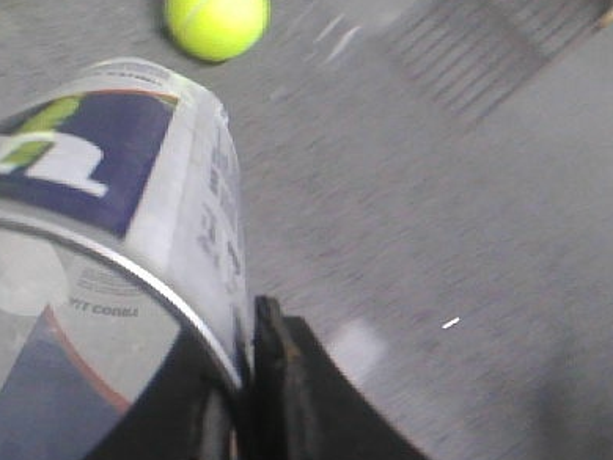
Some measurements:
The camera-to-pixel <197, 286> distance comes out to 11 cm.
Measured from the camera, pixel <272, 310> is 13 cm away.
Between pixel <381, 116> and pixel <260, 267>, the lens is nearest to pixel <260, 267>.
